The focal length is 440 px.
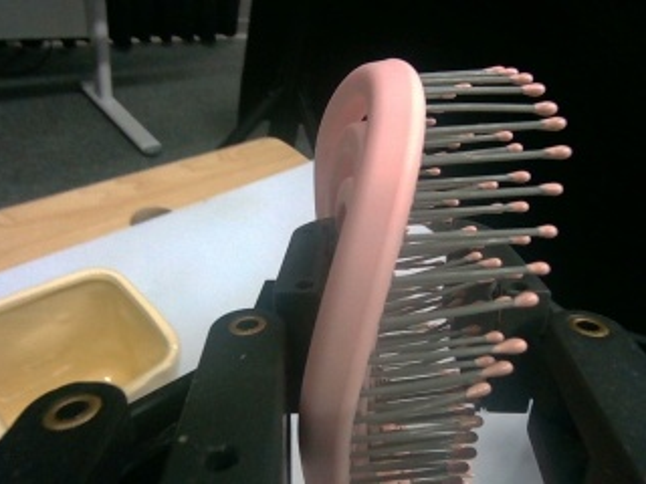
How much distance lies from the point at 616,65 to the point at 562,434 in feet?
2.981

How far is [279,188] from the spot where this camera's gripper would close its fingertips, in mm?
437

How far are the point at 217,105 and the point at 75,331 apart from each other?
1.800 m

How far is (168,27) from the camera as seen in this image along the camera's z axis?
217.0 cm

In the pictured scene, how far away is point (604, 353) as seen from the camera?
0.212 ft

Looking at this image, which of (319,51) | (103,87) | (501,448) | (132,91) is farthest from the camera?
(132,91)

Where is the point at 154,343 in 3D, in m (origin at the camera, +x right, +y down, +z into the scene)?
(-0.092, 0.056, 0.247)

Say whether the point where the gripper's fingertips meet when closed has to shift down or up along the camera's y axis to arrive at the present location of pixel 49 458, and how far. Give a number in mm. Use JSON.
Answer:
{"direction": "down", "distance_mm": 17}

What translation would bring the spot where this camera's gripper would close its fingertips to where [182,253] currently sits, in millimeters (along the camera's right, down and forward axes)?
(-149, 3, 313)

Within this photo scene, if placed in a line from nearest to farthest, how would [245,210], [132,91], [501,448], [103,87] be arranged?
[501,448] → [245,210] → [103,87] → [132,91]

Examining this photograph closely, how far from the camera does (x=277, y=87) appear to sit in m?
1.485

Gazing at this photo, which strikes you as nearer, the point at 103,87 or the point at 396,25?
the point at 396,25

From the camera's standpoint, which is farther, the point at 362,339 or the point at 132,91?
the point at 132,91

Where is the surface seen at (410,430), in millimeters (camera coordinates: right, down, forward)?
(16, 35, 79)

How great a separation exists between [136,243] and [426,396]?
0.393 metres

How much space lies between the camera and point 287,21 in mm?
1325

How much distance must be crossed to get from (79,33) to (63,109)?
27.2 cm

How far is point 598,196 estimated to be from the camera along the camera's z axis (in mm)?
824

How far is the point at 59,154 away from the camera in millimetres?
1443

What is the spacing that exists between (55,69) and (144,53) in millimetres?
434

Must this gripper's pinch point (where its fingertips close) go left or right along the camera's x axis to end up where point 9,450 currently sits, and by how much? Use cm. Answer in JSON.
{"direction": "left", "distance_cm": 5.4}

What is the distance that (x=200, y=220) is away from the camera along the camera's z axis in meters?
0.464

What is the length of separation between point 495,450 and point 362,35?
112.0 cm

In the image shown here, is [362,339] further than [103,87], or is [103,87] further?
[103,87]

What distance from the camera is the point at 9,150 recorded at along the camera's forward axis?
4.592 feet

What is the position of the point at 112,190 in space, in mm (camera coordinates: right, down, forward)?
(-230, -56, 495)

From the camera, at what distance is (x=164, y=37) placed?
2.190 metres
